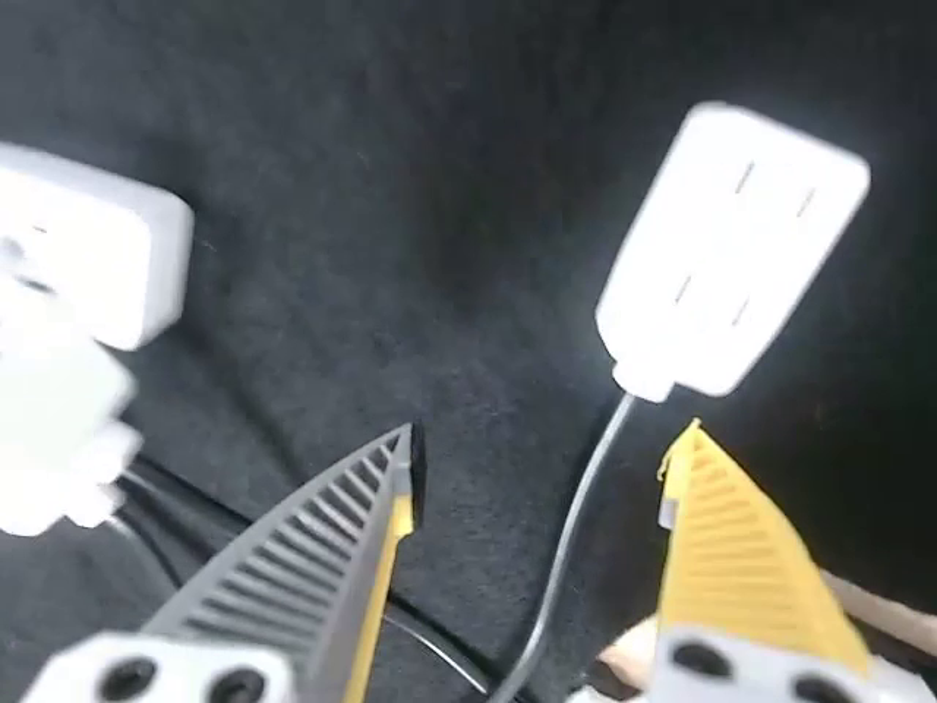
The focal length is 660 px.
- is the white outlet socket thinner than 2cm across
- no
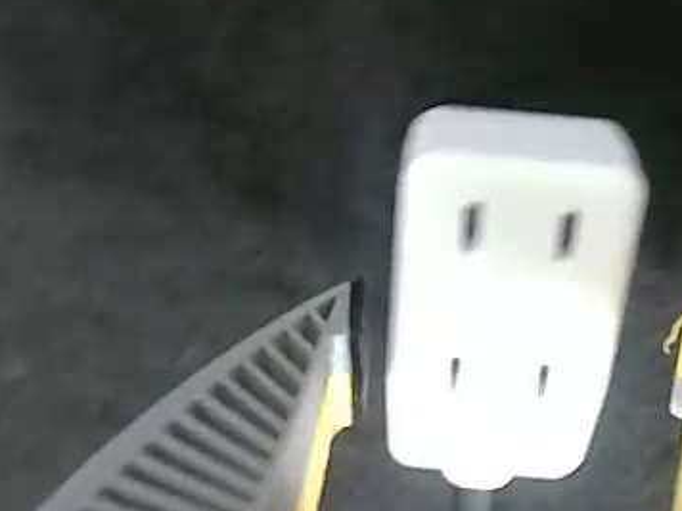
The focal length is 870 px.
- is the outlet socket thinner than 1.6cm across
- no
